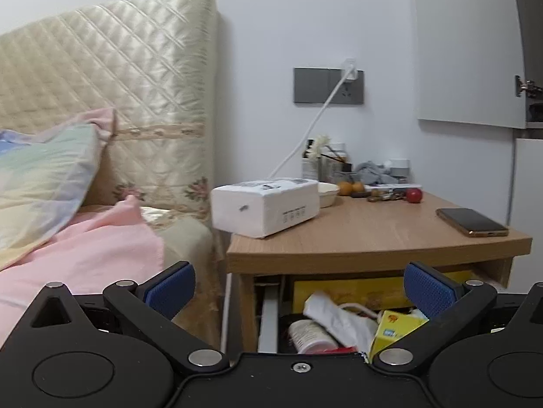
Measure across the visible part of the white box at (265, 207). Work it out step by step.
True span ≈ 15.8 cm
Opposite edges: (211, 214), (319, 202)
Span in the image = √((319 − 211)² + (214 − 202)²) = 109 px
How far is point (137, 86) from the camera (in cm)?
60.6
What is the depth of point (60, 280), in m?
0.253
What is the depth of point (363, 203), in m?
0.612
